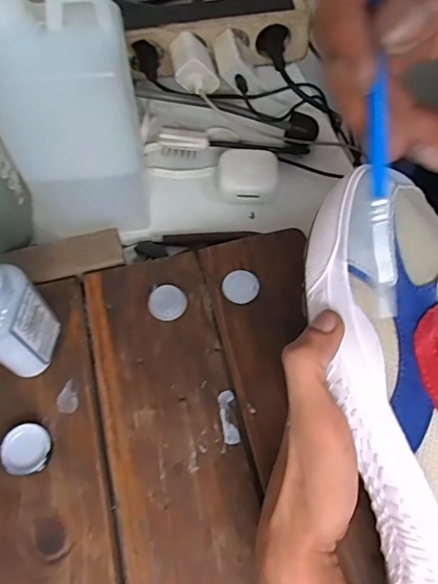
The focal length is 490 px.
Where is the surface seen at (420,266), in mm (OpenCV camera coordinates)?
(106, -13, 255)

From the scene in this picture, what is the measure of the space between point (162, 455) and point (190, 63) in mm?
347

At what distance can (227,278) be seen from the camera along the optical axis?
0.37 m

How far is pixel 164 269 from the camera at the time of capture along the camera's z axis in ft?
1.25

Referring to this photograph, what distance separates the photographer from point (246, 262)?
380 millimetres

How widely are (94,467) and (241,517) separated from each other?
0.326 feet

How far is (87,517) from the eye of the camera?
1.013ft

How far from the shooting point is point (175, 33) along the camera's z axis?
47.3 centimetres

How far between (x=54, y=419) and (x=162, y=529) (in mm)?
100

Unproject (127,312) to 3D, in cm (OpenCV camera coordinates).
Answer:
(-6.8, 1.5, 36.4)

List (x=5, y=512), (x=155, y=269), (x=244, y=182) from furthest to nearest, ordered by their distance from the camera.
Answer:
(x=244, y=182) > (x=155, y=269) > (x=5, y=512)

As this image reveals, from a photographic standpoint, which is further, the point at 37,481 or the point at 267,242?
the point at 267,242

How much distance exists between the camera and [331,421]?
232mm

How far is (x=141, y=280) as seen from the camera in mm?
375

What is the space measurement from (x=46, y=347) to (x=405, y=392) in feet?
0.75

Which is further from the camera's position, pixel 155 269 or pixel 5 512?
pixel 155 269

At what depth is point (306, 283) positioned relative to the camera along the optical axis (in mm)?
272

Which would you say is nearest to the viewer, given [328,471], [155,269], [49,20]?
[328,471]

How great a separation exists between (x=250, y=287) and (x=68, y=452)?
0.17 m

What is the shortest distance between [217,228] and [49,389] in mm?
200

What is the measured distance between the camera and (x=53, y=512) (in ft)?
1.02

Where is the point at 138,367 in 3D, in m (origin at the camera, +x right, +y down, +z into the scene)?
(-0.057, 0.053, 0.348)
